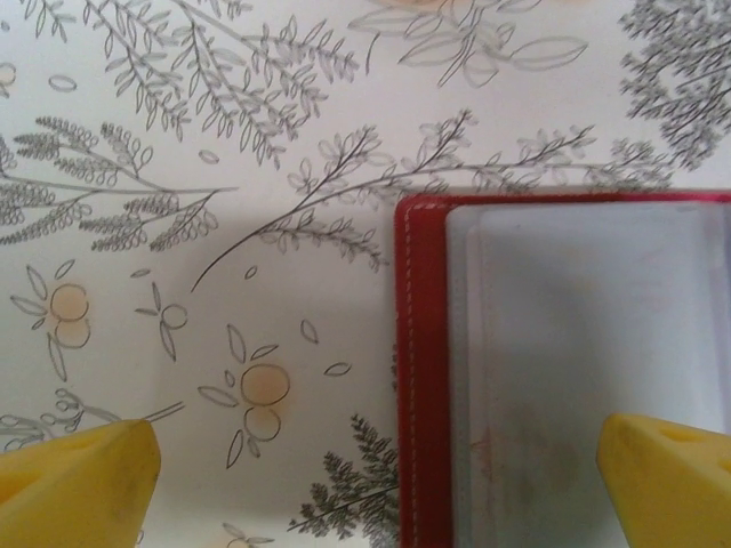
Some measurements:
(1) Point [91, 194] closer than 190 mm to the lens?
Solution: yes
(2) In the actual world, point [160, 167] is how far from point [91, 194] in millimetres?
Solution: 21 mm
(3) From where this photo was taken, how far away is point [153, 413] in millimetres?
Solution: 117 mm
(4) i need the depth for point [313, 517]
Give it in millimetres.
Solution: 114 mm
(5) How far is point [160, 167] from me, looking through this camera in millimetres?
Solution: 121 mm
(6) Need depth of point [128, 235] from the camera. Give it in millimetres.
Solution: 120 mm
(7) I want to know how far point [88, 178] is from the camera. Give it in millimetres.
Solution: 122 mm
